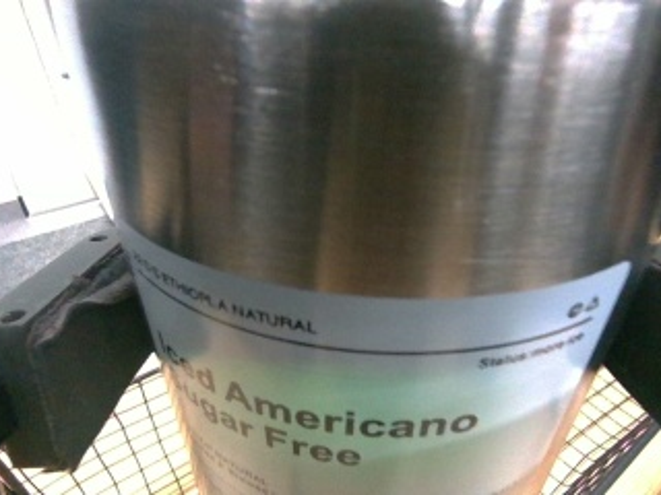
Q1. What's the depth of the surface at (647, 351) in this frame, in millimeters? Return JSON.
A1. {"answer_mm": 72}

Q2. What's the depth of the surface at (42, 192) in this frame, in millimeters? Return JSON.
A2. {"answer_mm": 1630}

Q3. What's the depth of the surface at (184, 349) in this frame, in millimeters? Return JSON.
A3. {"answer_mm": 61}

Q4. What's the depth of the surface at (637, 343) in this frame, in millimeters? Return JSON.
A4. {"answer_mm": 74}

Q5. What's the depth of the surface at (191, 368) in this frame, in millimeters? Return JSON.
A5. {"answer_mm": 62}

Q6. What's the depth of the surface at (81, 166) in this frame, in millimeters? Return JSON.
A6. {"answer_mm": 1780}

